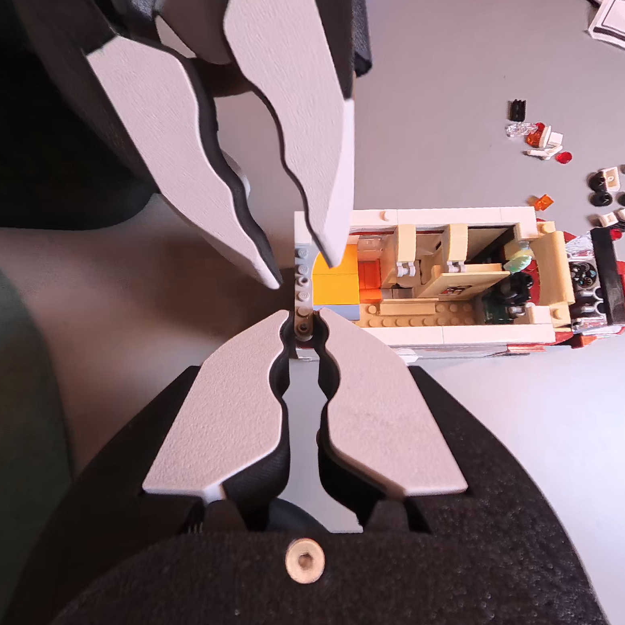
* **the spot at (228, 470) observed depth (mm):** 64
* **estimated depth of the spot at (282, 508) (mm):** 175
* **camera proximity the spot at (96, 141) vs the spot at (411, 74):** spot at (96, 141)
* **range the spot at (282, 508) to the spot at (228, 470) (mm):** 137
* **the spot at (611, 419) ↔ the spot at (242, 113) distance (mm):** 322
